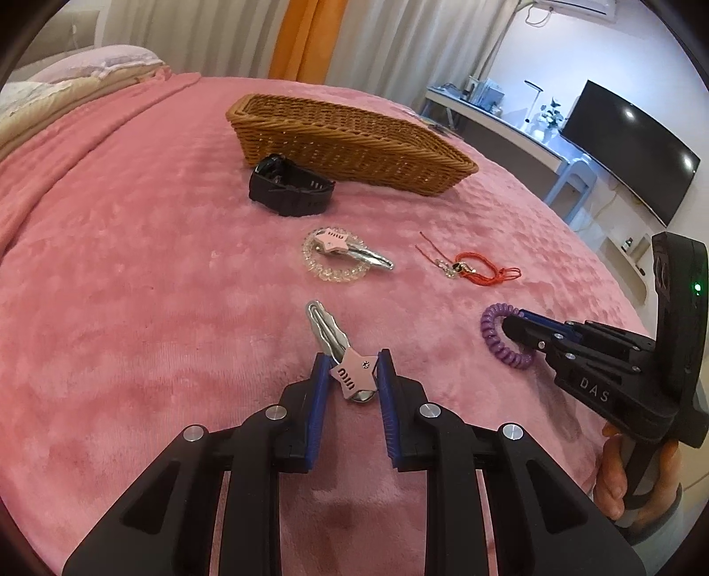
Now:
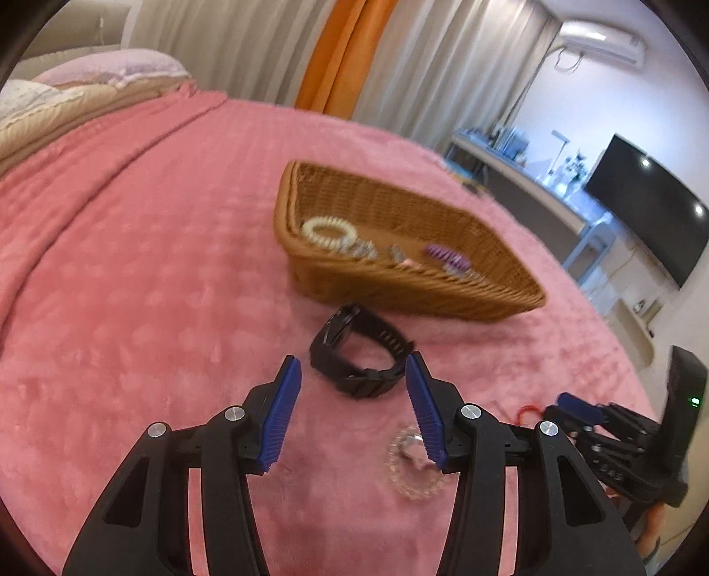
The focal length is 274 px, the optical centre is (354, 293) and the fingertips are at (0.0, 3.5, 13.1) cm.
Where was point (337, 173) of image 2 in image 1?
[286, 98]
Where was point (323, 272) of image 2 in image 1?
[261, 134]
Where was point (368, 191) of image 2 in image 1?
[315, 110]
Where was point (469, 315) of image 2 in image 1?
[401, 183]
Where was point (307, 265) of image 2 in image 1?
[247, 127]
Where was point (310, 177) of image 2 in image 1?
[265, 104]
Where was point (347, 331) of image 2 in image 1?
[280, 177]
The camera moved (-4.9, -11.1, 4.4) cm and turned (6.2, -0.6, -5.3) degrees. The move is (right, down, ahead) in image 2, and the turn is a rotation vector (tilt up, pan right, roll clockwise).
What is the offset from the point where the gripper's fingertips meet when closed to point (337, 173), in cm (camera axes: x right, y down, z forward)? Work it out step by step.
In image 1: (286, 98)
Lens distortion: too large to triangulate
Depth ≈ 29.5 cm
Right of the camera ≈ -2.0 cm
Down from the camera ≈ -13.9 cm
Offset = (right, down, depth) − fingertips = (-2.0, -13.9, 29.5) − (0.0, 3.5, 13.1) = (-2.0, -17.4, 16.4) cm
Between the fingers? no
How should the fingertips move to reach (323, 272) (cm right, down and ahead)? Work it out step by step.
In image 1: (261, 134)
Lens distortion: too large to triangulate
Depth ≈ 17.5 cm
Right of the camera = (x − centre x) × depth / focal length = (323 − 354) × 17.5 / 274 = -2.0 cm
Down from the camera = (y − centre y) × depth / focal length = (272 − 293) × 17.5 / 274 = -1.3 cm
Offset = (right, down, depth) − fingertips = (-2.0, -1.3, 17.5) − (0.0, 3.5, 13.1) = (-2.0, -4.8, 4.4) cm
Between the fingers? no
